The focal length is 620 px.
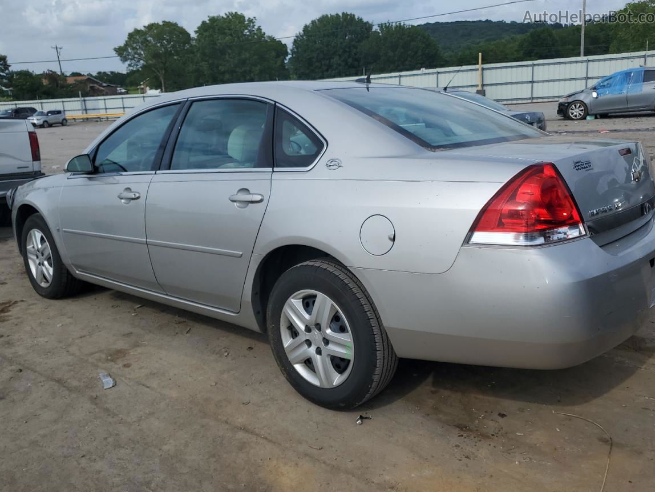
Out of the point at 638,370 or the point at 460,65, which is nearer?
the point at 638,370

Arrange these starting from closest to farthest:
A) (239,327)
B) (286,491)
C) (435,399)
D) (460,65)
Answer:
(286,491) < (435,399) < (239,327) < (460,65)

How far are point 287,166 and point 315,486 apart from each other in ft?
5.00

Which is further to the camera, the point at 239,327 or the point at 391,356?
the point at 239,327

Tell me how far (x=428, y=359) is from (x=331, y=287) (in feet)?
1.76

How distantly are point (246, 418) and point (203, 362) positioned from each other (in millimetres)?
801

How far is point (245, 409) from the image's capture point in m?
3.17

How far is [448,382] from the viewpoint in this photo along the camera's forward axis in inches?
130

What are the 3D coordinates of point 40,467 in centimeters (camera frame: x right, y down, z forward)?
(-127, 98, 277)

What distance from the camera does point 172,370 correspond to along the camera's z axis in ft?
12.1

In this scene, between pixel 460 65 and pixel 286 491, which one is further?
pixel 460 65

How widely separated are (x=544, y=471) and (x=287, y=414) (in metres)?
1.24

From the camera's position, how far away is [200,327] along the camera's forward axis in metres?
4.37

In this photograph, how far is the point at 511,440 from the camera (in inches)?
107

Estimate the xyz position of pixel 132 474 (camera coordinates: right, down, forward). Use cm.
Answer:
(-83, 97, 267)

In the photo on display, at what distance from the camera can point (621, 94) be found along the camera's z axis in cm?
1878

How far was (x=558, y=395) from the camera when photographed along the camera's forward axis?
10.1 ft

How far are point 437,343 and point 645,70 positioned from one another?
1895 centimetres

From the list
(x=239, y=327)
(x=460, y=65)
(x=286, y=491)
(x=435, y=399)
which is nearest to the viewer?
(x=286, y=491)

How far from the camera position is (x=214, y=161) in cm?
358

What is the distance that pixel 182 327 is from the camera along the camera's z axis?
4398 mm

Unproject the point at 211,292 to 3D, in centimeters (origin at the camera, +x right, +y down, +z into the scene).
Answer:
(-66, 27, 356)

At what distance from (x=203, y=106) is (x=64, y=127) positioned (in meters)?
47.8
